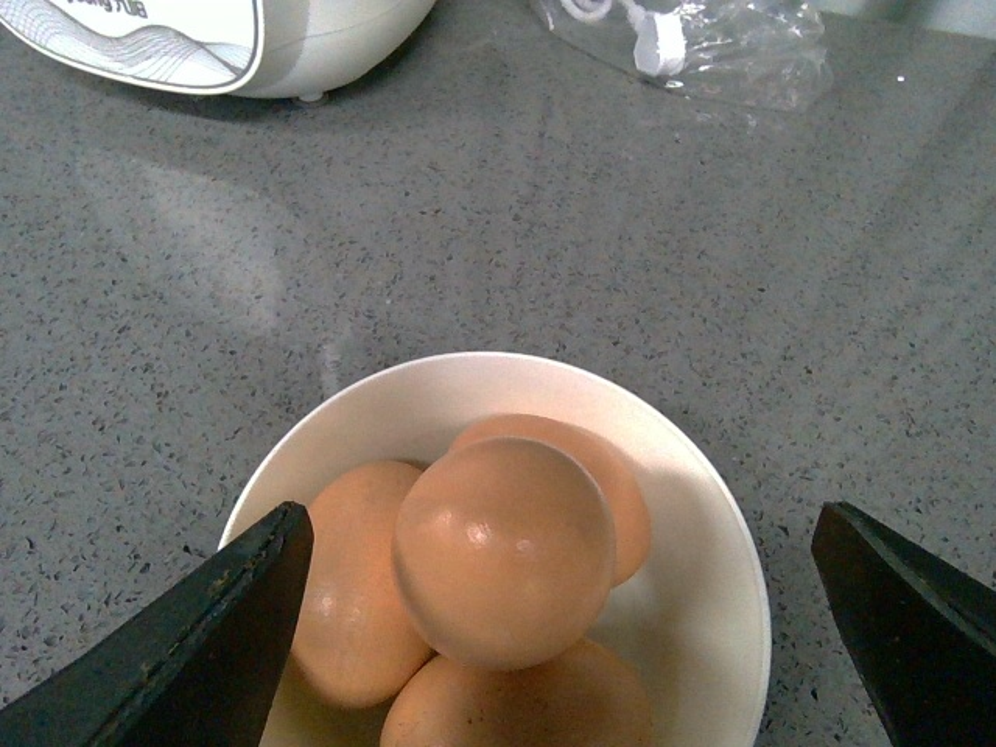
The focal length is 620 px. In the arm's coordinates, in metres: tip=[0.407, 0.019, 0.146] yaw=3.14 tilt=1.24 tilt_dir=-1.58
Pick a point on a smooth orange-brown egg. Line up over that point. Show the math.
Smooth orange-brown egg: pixel (506, 551)
Going straight down, the gripper lands at: (548, 520)
Error right in the image ≈ -0.007 m
Error up in the image ≈ -0.004 m
Image right, in the arm's axes = (cos(yaw), sin(yaw)) = (cos(3.14), sin(3.14)) = (-1.000, 0.002)
Image up, in the arm's axes = (-sin(yaw), cos(yaw)) = (-0.002, -1.000)
Move = error right × image right + error up × image up = -0.007 × (-1.000, 0.002) + (-0.004) × (-0.002, -1.000) = (0.007, 0.004) m
New position = tip + move = (0.407, 0.019) + (0.007, 0.004) = (0.414, 0.023) m
Length of the move = √(0.007² + 0.004²) = 0.008 m
Already lined up (within 0.02 m)? 0.008 < 0.02, so yes
